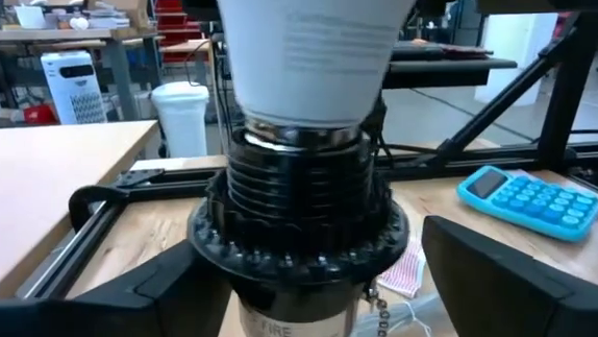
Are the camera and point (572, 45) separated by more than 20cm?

yes

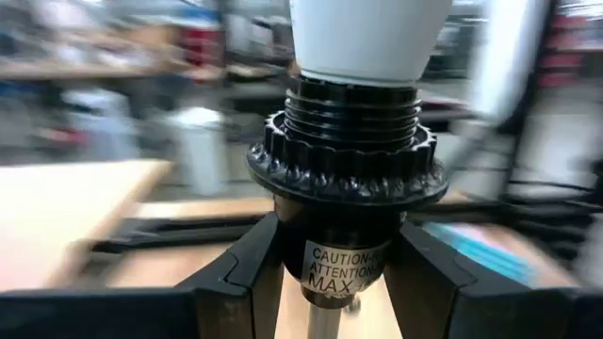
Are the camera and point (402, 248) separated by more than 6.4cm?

yes

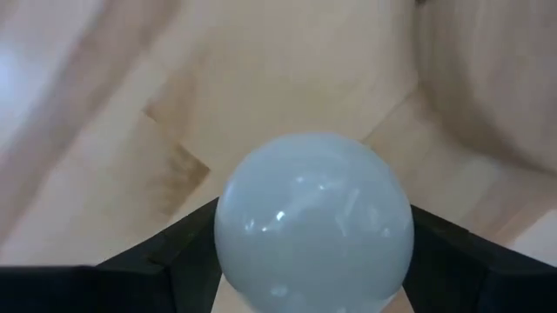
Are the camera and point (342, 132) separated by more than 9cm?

yes

